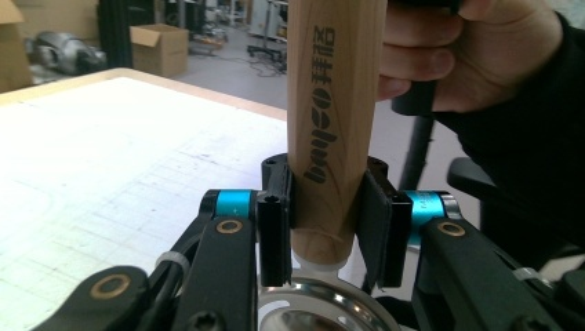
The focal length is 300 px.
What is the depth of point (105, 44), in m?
1.229
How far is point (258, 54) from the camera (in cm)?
383.0
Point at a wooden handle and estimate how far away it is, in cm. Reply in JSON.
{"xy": [335, 26], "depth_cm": 7.5}
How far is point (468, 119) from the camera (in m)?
0.221
